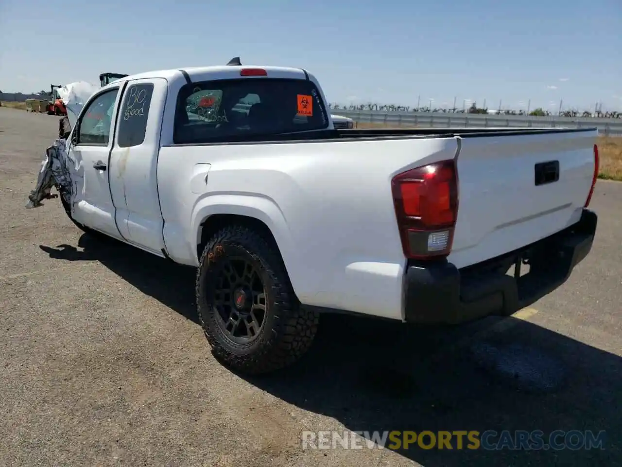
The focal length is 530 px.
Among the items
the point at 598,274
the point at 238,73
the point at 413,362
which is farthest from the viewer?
the point at 598,274

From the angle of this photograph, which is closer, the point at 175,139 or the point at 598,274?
the point at 175,139

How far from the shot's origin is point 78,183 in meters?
5.46

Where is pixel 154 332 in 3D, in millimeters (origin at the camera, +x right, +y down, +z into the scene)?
(-1186, 754, 4016)

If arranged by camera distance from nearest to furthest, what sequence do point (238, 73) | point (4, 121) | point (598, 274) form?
point (238, 73) < point (598, 274) < point (4, 121)

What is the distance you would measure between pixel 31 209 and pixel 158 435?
6.45 metres

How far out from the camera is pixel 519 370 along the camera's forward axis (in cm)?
349

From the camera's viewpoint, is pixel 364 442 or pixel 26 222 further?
pixel 26 222

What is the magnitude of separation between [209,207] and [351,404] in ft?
4.96

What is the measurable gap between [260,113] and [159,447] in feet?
9.18

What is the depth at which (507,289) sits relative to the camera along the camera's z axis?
2754mm

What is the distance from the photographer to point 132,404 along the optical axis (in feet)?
10.1

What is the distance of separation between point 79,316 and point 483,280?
3.21 metres

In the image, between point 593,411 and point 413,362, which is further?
point 413,362

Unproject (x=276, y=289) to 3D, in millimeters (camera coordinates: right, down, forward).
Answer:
(-200, 320, 3039)

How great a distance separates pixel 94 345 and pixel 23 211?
5.16m

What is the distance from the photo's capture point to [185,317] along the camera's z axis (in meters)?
4.32

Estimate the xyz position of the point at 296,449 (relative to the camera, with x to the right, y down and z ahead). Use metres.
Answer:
(-0.07, 1.11, 2.71)

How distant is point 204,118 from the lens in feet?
13.9

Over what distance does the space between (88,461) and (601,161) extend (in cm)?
1688

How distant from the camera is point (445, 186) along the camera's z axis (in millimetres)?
2430

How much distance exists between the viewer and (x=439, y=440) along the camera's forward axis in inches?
110

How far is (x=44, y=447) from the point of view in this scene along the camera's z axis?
8.85 ft
